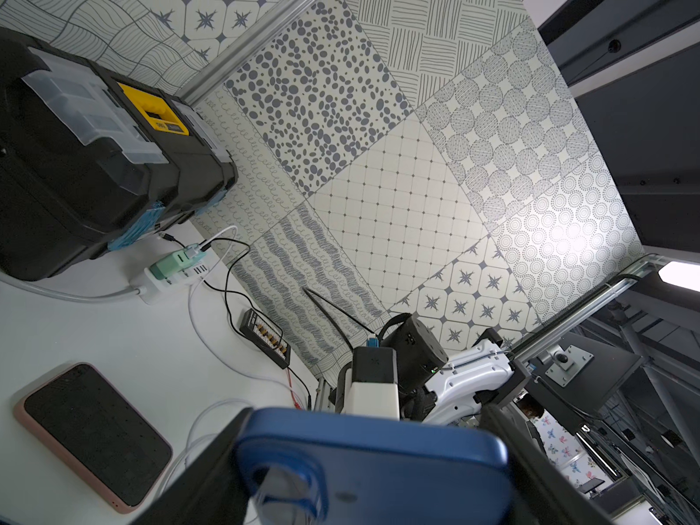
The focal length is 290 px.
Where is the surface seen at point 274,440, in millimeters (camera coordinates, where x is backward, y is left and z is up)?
(-67, 16, -37)

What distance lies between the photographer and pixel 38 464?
10.77 inches

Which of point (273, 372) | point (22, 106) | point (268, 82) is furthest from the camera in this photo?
point (268, 82)

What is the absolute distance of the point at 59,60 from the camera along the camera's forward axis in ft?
1.069

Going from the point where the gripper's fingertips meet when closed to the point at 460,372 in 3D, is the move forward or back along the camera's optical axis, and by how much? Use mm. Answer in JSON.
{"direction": "forward", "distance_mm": 278}

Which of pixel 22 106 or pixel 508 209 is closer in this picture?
pixel 22 106

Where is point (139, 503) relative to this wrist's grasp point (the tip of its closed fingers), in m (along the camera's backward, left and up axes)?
(-0.209, 0.210, -0.170)

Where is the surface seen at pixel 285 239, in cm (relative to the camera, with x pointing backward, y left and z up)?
(-75.5, 15.9, 5.4)

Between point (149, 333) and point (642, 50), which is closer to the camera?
point (149, 333)

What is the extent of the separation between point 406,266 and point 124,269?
1.851 ft

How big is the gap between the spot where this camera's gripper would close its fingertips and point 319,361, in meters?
0.752

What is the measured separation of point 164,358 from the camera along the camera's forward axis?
43.7 centimetres

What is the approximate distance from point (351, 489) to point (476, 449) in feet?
0.101

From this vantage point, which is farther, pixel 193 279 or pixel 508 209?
pixel 508 209

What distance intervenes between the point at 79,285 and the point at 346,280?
499 millimetres

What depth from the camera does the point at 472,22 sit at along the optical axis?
2.105 feet

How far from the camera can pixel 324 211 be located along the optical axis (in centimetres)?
73.7

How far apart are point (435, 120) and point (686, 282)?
66.0 cm

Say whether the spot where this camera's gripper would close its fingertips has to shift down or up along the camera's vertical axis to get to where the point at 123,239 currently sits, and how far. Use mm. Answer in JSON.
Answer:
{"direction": "up", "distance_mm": 75}

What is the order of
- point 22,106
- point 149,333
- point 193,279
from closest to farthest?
1. point 22,106
2. point 149,333
3. point 193,279

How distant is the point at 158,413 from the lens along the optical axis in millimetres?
386

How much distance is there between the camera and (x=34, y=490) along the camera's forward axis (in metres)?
0.263

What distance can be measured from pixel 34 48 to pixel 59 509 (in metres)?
0.397

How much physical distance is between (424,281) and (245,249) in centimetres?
46.5

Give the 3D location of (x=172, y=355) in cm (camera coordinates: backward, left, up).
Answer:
(-45.2, 25.7, -12.7)

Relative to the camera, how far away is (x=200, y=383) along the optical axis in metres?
0.462

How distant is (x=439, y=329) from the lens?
2.592 ft
